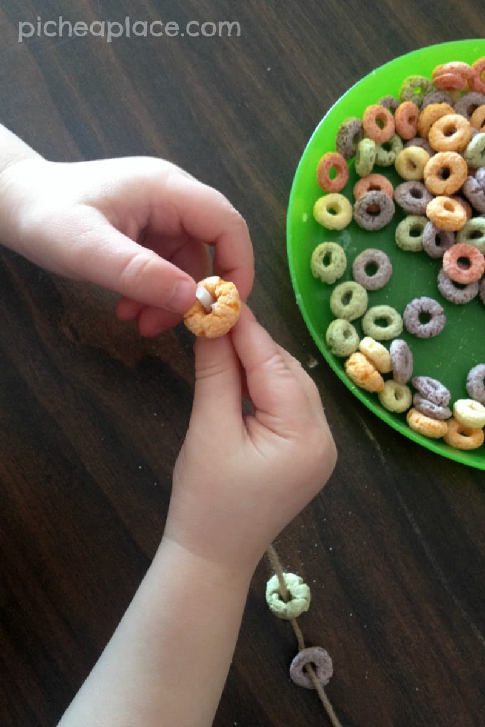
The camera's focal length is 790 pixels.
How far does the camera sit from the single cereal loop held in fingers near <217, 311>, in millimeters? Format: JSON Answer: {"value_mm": 209}
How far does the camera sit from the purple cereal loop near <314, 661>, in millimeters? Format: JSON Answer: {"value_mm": 250}
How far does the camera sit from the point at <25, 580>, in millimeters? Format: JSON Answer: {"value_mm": 252}
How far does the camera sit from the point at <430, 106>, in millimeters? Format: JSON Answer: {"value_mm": 297}
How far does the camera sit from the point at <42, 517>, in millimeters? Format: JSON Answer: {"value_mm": 257}
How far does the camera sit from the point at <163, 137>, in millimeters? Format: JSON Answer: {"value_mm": 291}
